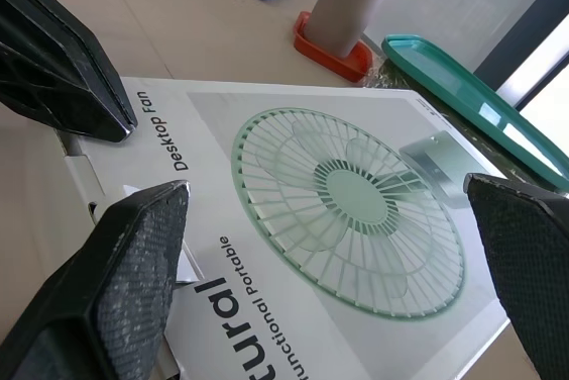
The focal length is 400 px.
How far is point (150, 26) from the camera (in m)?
0.358
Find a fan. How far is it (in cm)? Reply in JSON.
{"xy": [334, 200], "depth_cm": 16.6}
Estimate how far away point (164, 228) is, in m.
0.085
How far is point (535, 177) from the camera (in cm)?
36.8
